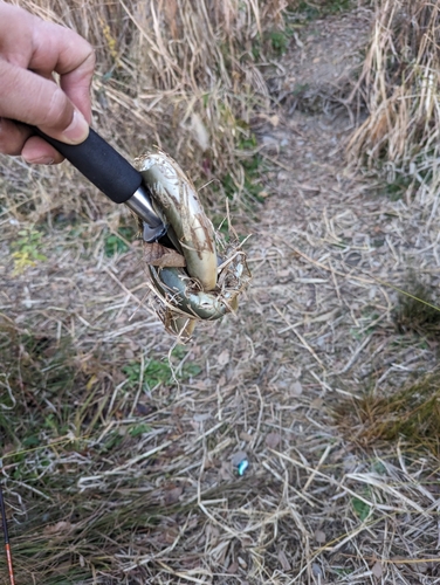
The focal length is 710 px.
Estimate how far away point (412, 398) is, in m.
0.736
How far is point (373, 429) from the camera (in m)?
0.724
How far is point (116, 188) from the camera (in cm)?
50.5
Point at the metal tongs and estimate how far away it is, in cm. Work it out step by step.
Location: (112, 178)
Opposite edges: (36, 128), (165, 228)
Size in pixels = √((165 − 36)² + (228 − 128)²) = 163 px
True size ≈ 11.5 cm
Distance from the camera = focal length × true size / size in pixels = 710 × 11.5 / 163 = 50.1 cm
